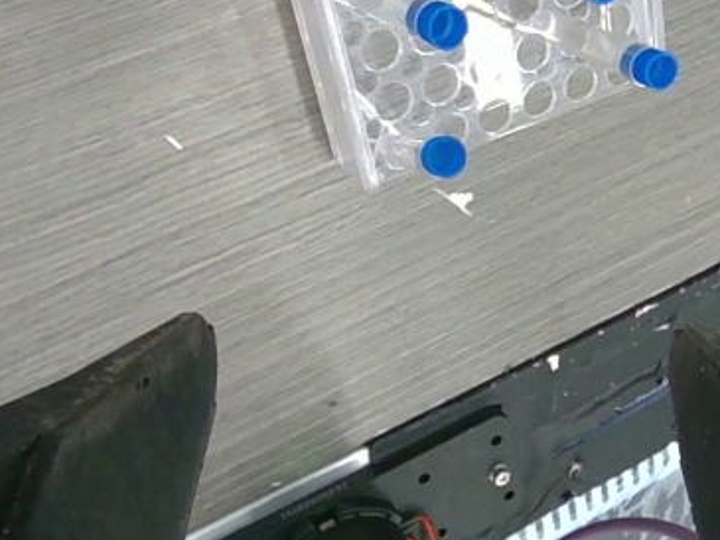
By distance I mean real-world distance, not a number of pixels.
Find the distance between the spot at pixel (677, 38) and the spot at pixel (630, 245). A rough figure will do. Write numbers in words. ten centimetres
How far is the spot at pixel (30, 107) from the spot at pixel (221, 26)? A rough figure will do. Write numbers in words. seven centimetres
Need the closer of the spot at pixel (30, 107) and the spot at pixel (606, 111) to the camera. the spot at pixel (30, 107)
